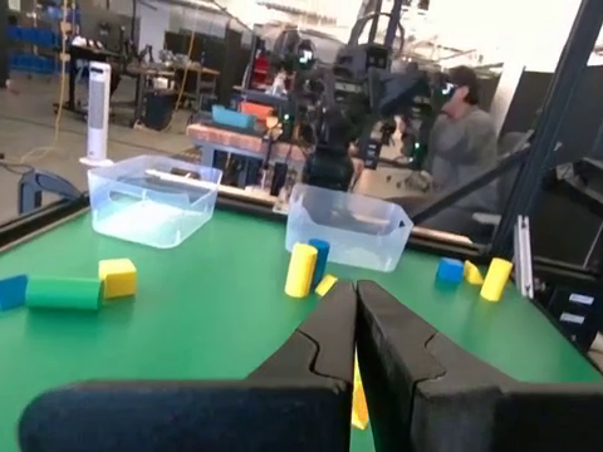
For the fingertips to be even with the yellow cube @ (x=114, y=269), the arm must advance 296 mm.
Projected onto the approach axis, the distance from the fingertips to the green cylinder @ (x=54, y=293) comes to 243 mm.
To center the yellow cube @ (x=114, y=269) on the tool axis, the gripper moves 231 mm left and 132 mm down.
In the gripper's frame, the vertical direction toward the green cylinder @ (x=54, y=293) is down.
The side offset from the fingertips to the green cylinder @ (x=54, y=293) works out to 264 mm left.
